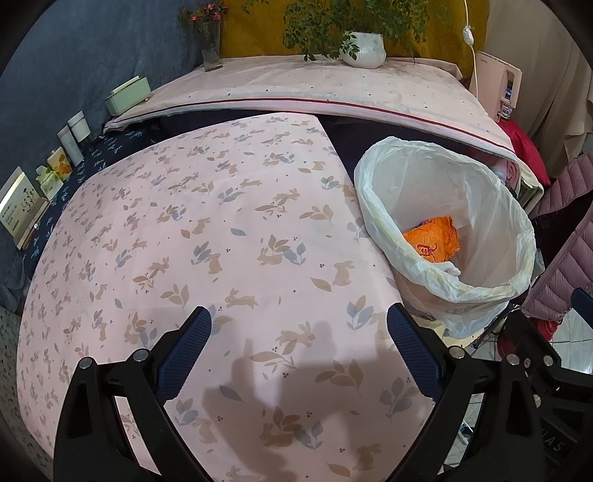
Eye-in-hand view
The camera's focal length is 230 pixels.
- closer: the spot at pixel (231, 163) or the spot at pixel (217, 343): the spot at pixel (217, 343)
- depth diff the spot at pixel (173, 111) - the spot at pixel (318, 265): 0.305 m
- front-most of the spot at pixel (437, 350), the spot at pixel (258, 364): the spot at pixel (437, 350)
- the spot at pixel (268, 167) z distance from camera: 0.300 m
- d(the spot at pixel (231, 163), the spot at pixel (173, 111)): 0.409 m
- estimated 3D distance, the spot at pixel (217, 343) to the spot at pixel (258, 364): 0.039 m
